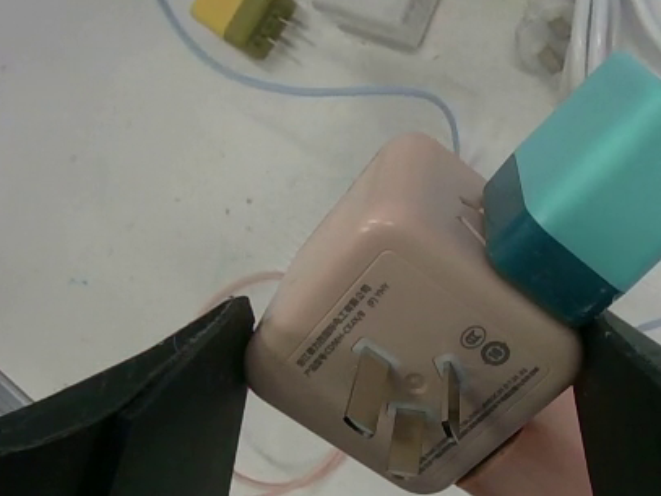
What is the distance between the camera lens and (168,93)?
1.342ft

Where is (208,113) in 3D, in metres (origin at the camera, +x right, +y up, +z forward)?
(-0.072, 0.081, 0.395)

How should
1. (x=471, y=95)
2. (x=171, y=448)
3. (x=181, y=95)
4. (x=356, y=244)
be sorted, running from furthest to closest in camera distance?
(x=181, y=95) > (x=471, y=95) > (x=356, y=244) > (x=171, y=448)

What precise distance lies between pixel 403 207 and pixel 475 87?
0.227m

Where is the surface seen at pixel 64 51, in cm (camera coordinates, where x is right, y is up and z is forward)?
(-17.5, 13.1, 44.6)

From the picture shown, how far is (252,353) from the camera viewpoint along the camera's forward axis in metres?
0.139

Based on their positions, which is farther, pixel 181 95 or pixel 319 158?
pixel 181 95

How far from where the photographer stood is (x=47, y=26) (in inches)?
17.87

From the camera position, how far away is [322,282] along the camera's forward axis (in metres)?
0.128

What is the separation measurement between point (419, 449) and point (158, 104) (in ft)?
1.088

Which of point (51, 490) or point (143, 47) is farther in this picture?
point (143, 47)

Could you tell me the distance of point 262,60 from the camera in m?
0.382

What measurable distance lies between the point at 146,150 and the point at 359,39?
15.2 cm

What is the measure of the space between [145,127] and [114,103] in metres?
0.030

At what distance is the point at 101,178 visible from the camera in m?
0.427

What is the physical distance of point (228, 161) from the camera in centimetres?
38.8

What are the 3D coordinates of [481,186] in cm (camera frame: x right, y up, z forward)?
(3.9, 1.6, 16.1)

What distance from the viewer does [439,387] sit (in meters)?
0.132

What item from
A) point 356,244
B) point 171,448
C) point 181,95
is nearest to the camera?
point 171,448

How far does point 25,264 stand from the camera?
1.474 ft

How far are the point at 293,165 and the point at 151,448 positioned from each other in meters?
0.284

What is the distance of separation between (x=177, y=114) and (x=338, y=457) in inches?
8.84

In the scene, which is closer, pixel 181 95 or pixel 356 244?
pixel 356 244
